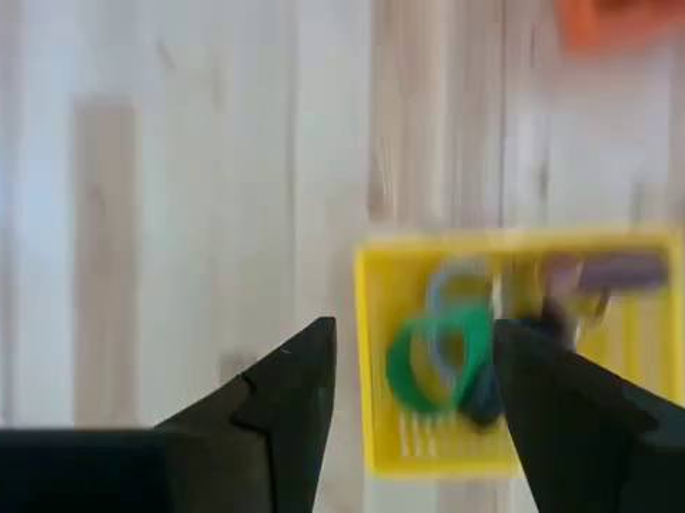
1. So how far away from us is point 640,56 in this picture?
0.251 m
2. Camera distance of point 435,493?
0.276 m
3. Estimate the distance that separates point 640,56 and point 149,240.
0.301 m
4. Depth to point 588,36, please.
0.250 m
5. Depth to point 126,131, please.
0.276 m
6. Depth of point 149,240 from the viewer?
0.279 m
7. Camera distance of point 197,311?
0.280 m
8. depth of point 143,301
0.282 m
